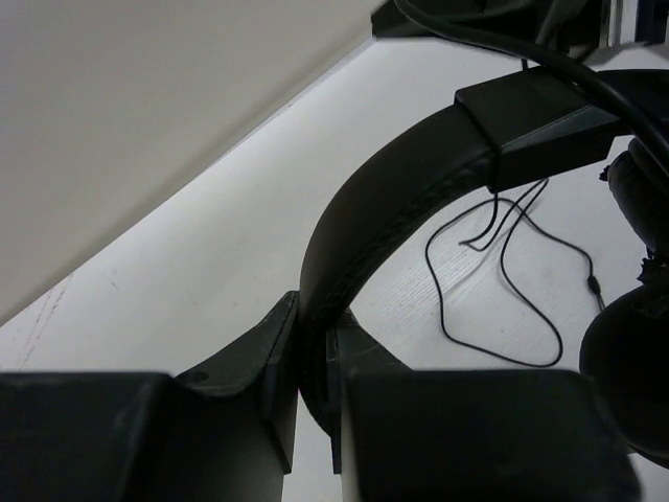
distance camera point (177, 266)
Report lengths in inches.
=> roughly 23.0in
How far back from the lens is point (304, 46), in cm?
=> roughly 62.5cm
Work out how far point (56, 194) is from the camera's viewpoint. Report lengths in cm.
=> roughly 51.8cm
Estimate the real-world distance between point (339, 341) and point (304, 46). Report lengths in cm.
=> roughly 63.3cm
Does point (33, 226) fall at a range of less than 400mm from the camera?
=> no
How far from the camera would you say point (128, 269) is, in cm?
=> roughly 59.5cm
